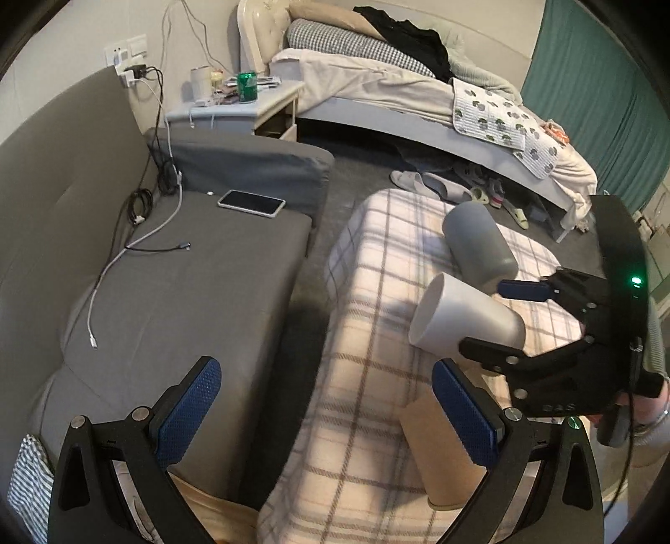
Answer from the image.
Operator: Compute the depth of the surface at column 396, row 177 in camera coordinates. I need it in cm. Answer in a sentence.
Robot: From the lens, the surface at column 396, row 177 is about 122.9 cm away.
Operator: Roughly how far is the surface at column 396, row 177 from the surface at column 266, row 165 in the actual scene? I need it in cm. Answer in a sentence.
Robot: In the real scene, the surface at column 396, row 177 and the surface at column 266, row 165 are separated by 88.8 cm, point to point.
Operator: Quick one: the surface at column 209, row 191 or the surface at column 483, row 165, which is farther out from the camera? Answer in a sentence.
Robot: For the surface at column 483, row 165 versus the surface at column 209, row 191, the deeper object is the surface at column 483, row 165.
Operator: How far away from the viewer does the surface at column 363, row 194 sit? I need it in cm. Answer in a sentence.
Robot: The surface at column 363, row 194 lies at roughly 116.8 cm from the camera.
